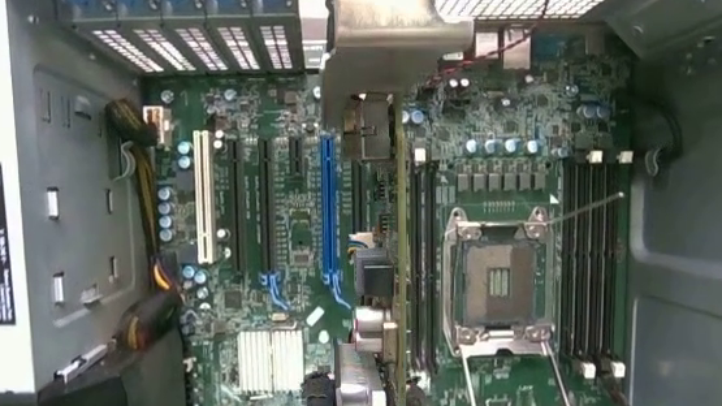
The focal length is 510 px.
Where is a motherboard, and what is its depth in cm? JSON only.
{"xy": [271, 215], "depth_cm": 34.7}
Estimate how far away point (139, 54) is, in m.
0.285
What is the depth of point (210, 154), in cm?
33.5
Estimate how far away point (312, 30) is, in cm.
25.6
